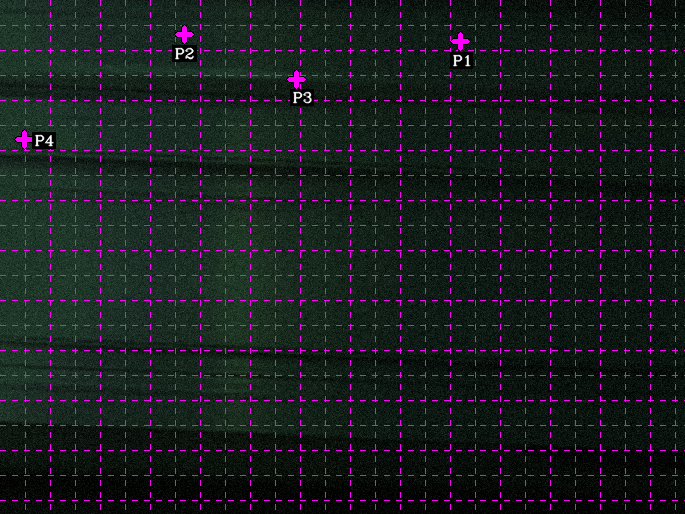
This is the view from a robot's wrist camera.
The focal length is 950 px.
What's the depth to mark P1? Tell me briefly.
Close to 20.9cm.

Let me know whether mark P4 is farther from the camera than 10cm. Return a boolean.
True

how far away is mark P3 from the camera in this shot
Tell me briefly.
Its depth is about 21.4cm.

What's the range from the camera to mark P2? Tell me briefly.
The camera is 21.9cm from mark P2.

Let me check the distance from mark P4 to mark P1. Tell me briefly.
roughly 9.7cm

